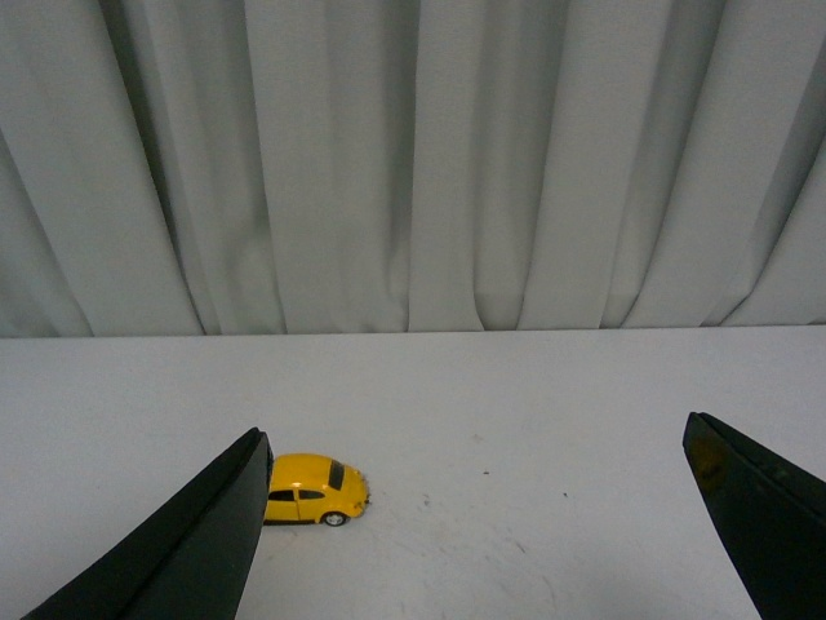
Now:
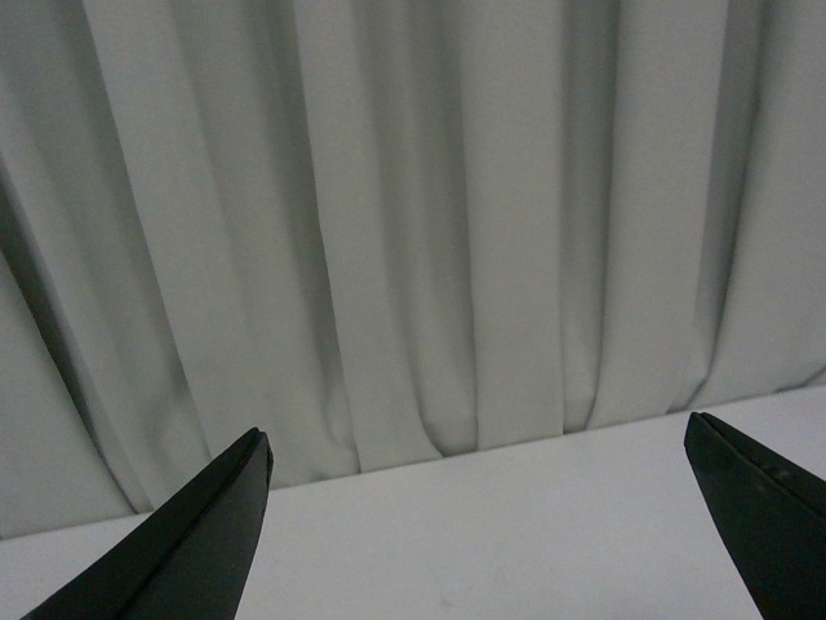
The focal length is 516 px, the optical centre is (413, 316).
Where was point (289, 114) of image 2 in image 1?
out of view
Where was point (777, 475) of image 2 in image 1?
on the gripper
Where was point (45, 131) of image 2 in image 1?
out of view
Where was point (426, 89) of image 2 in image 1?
out of view
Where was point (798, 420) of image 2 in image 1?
out of view
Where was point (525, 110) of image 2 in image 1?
out of view
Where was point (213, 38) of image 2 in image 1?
out of view
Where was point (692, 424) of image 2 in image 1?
on the gripper
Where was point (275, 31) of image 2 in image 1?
out of view
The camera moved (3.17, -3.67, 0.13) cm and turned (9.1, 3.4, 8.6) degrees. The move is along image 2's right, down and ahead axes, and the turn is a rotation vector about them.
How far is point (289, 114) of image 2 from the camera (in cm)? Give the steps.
In image 1: out of view, so can't triangulate
Depth by eye ≈ 40.1 cm
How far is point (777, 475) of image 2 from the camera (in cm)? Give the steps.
In image 1: it moves with the camera, so can't triangulate
Depth by eye ≈ 7.5 cm
